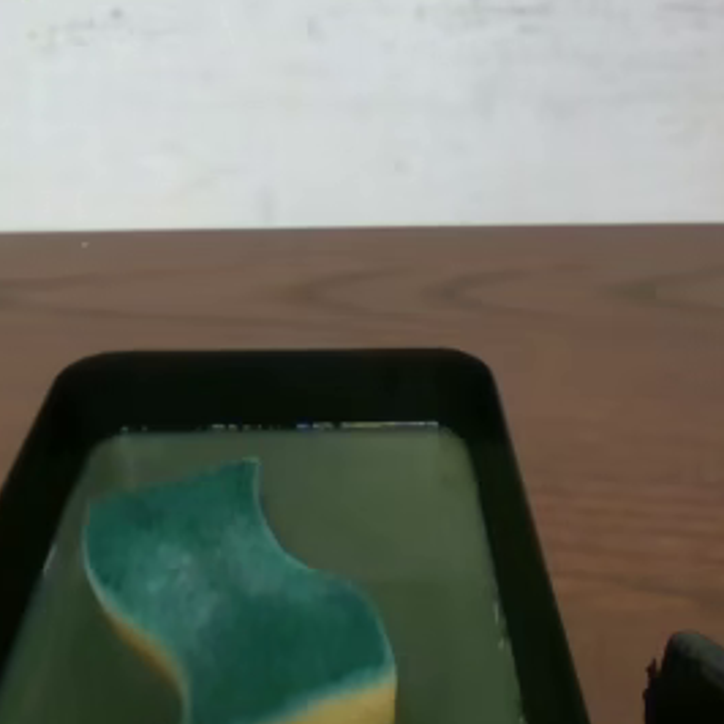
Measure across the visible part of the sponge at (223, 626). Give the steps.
Actual size ~ 6.2 cm
Edges: (151, 661), (330, 575)
Apparent size = sqrt((330 - 151)**2 + (661 - 575)**2) = 199 px
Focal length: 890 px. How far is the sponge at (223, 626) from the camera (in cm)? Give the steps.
Depth = focal length * actual size / apparent size = 890 * 6.2 / 199 = 27.7 cm
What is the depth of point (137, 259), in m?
0.573
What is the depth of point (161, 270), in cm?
55.6
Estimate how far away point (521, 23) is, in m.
0.528
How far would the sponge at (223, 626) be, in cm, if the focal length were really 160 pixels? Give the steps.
Depth = focal length * actual size / apparent size = 160 * 6.2 / 199 = 5.0 cm
